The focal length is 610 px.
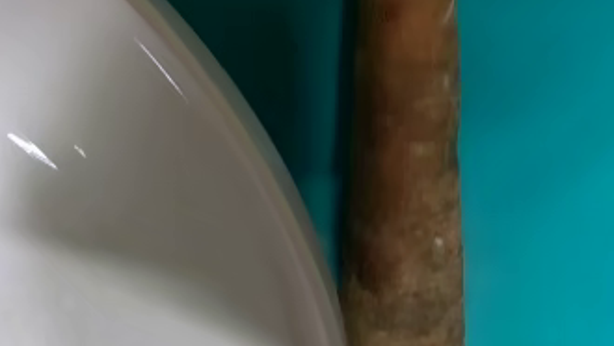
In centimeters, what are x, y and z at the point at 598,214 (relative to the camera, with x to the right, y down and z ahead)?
(6.4, 0.9, 13.0)

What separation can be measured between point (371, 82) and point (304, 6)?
19 mm

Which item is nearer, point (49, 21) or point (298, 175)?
point (49, 21)

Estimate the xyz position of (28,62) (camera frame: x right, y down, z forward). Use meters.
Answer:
(-0.046, -0.019, 0.104)

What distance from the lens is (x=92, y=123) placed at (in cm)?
10.6

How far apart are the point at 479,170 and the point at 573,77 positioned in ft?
0.09

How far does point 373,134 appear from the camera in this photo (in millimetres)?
116

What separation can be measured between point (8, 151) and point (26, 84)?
0.01 metres

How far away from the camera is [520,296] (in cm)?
13.7

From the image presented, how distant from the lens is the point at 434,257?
0.12m

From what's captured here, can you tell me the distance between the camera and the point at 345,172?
125 mm

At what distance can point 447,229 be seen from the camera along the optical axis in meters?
0.12

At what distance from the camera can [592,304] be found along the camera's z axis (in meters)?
0.14

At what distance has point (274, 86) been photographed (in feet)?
0.39

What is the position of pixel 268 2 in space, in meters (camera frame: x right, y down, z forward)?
(-0.007, -0.032, 0.114)

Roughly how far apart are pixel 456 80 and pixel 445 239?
0.03 m

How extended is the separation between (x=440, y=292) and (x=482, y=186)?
0.081 ft

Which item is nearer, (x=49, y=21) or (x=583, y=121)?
(x=49, y=21)

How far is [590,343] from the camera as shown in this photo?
142 mm

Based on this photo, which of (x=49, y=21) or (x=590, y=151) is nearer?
(x=49, y=21)
